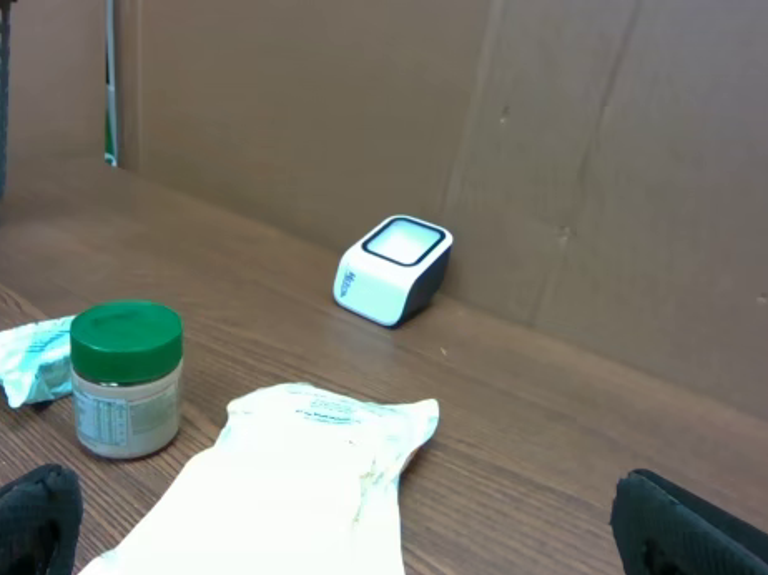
In the camera frame (x forward, y right, z down), what are the coordinates of the green lid if the origin is placed at the point where the gripper's fingertips meet? Use cm. -> (23.1, -14.1, -1.2)
Using the camera's axis convention (x forward, y right, z down), give the vector in cm that goes from the gripper's fingertips to the white pouch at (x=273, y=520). -> (19.6, -4.6, 8.6)
